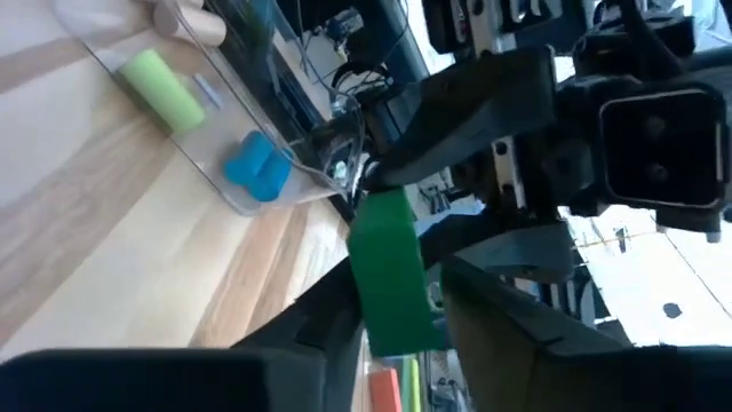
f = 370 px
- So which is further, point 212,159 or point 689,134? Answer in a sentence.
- Point 212,159, it's more distant.
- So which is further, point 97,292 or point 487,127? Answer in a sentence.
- Point 97,292, it's more distant.
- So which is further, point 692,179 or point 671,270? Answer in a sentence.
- Point 671,270, it's more distant.
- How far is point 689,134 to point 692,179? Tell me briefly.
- About 16 mm apart.
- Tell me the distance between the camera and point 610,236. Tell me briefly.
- Depth: 4133 mm.
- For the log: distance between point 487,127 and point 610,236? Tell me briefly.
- Roughly 4795 mm in a straight line.
